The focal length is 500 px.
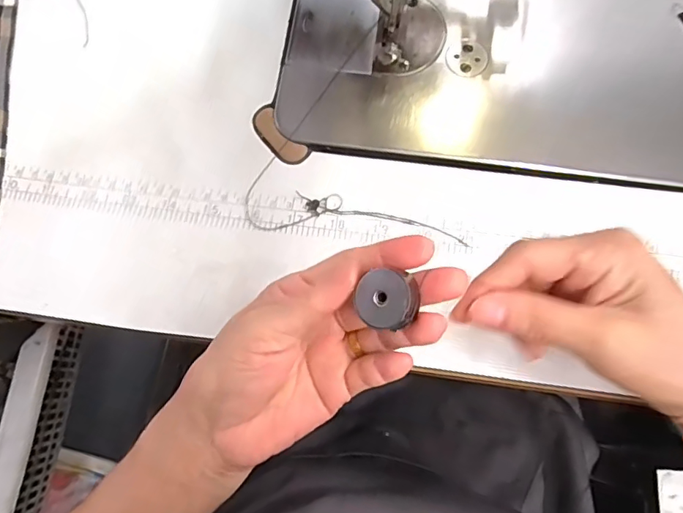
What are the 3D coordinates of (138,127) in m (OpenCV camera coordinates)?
(-0.127, -0.081, 0.316)

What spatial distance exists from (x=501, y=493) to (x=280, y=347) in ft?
0.93

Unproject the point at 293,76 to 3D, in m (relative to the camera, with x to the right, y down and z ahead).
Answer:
(-0.031, -0.115, 0.322)

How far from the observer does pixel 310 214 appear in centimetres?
29.9

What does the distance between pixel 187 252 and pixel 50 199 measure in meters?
0.09

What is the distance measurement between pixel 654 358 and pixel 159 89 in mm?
307

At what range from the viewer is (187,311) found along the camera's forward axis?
28.7cm

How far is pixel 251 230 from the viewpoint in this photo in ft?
0.97

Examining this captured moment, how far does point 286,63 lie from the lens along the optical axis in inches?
12.79

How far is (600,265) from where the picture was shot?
203mm

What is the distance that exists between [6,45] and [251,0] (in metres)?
0.16

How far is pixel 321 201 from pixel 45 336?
0.26m

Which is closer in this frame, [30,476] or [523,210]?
[523,210]

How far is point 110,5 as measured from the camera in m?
0.34

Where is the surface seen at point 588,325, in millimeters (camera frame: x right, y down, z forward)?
(99, 27, 202)

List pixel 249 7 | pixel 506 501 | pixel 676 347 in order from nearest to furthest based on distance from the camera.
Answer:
pixel 676 347
pixel 249 7
pixel 506 501

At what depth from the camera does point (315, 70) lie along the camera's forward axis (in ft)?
1.06

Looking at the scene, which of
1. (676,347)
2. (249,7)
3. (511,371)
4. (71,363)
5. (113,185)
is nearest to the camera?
(676,347)

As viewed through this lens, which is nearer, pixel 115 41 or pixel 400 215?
pixel 400 215

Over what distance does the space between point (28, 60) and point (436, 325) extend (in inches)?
12.22

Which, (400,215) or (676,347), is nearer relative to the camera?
(676,347)

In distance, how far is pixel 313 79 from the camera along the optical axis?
0.32m

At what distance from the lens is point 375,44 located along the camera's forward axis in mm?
328
